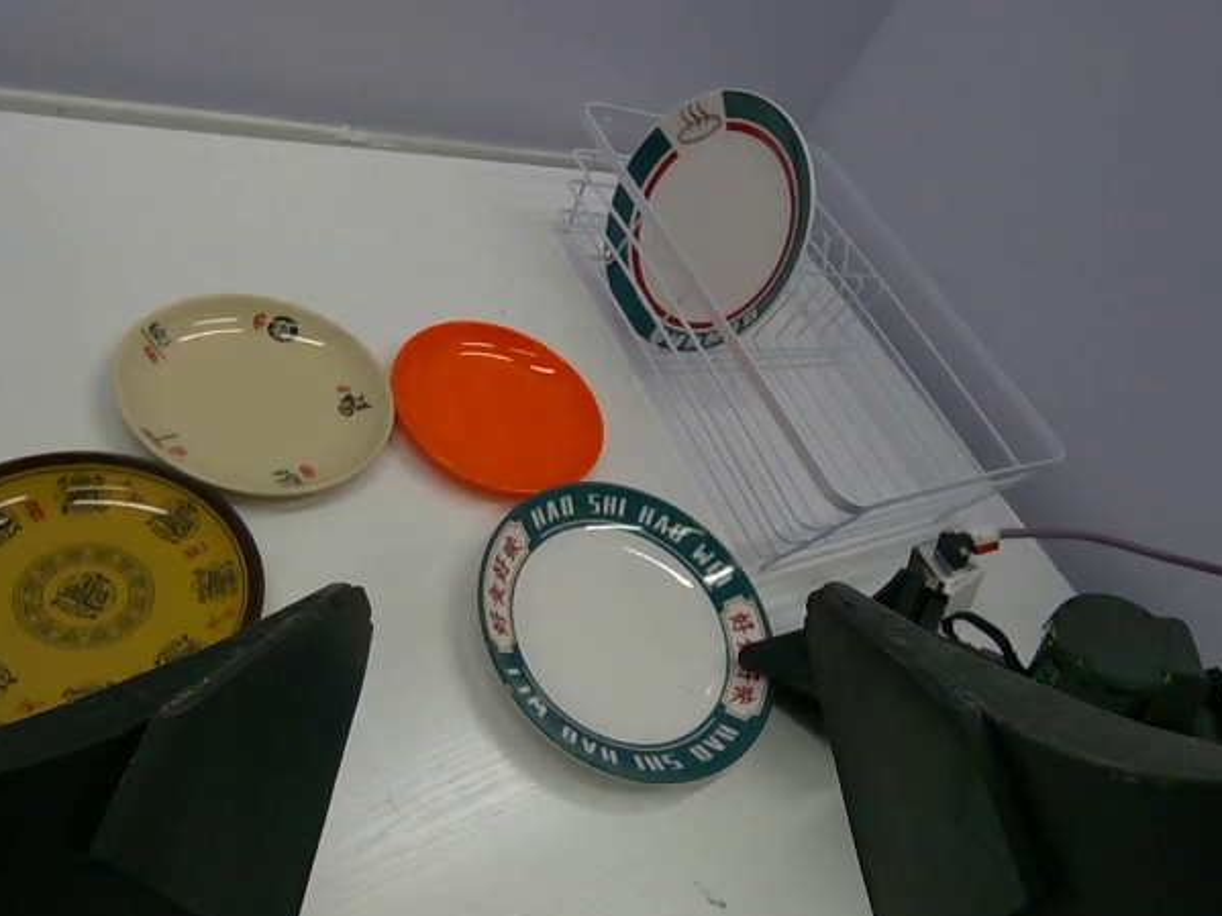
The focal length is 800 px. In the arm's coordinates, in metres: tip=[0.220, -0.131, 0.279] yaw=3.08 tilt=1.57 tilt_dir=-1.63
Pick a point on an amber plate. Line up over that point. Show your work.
Amber plate: pixel (107, 566)
Spot straight below the gripper: (330, 901)
Gap right in the image ~ -0.135 m
Gap up in the image ~ 0.135 m
Image right, in the arm's axes = (cos(yaw), sin(yaw)) = (cos(3.08), sin(3.08)) = (-0.998, 0.062)
Image up, in the arm's axes = (-sin(yaw), cos(yaw)) = (-0.062, -0.998)
Move = gap right * image right + gap up * image up = -0.135 * (-0.998, 0.062) + 0.135 * (-0.062, -0.998) = (0.126, -0.143) m
Goal = tip + move = (0.220, -0.131) + (0.126, -0.143) = (0.346, -0.274) m
Length of the move = sqrt(0.126**2 + (-0.143)**2) = 0.191 m
Lined up before moving (within 0.02 m)? 0.191 >= 0.02, so no
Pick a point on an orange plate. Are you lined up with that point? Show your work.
Orange plate: pixel (492, 402)
Spot straight below the gripper: (330, 901)
Gap right in the image ~ 0.042 m
Gap up in the image ~ 0.324 m
Image right, in the arm's axes = (cos(yaw), sin(yaw)) = (cos(3.08), sin(3.08)) = (-0.998, 0.062)
Image up, in the arm's axes = (-sin(yaw), cos(yaw)) = (-0.062, -0.998)
Move = gap right * image right + gap up * image up = 0.042 * (-0.998, 0.062) + 0.324 * (-0.062, -0.998) = (-0.062, -0.321) m
Goal = tip + move = (0.220, -0.131) + (-0.062, -0.321) = (0.158, -0.452) m
Length of the move = sqrt((-0.062)**2 + (-0.321)**2) = 0.327 m
Lined up (within 0.02 m)? 0.327 >= 0.02, so no
